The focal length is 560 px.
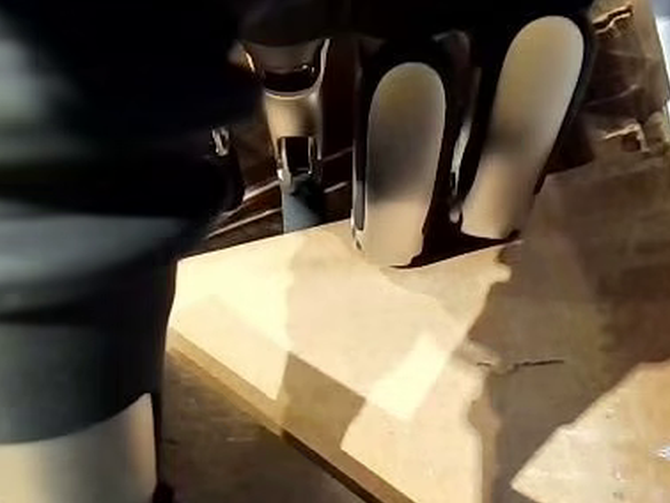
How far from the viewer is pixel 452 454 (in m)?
0.11

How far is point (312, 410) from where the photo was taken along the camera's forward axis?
0.431 feet

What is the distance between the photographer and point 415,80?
79mm

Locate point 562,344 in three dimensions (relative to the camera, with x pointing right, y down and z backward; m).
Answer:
(0.046, 0.019, -0.111)

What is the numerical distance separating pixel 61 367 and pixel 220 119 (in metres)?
0.03

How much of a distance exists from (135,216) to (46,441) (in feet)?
0.09

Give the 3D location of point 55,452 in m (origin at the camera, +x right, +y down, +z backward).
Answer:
(-0.032, 0.023, -0.063)

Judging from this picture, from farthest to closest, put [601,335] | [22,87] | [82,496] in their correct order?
[601,335], [82,496], [22,87]

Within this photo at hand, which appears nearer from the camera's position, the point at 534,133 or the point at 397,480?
the point at 534,133

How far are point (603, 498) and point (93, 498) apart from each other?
3.35 inches

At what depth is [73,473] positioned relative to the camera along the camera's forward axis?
0.214 ft

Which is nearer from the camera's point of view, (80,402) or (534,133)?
(80,402)

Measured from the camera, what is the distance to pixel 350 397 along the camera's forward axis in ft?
0.42

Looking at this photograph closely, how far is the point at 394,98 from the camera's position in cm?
8.1

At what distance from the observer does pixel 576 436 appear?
0.338 ft

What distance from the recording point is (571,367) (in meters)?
0.11

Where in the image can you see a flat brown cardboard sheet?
[557, 424]
